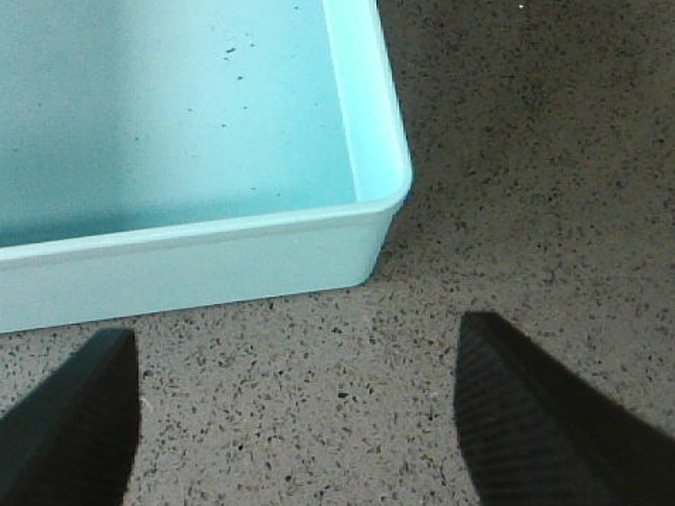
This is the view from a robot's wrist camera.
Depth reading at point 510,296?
31.9 centimeters.
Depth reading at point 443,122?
35.3 centimeters.
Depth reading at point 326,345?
31.3 centimeters.
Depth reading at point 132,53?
36.9 centimeters.
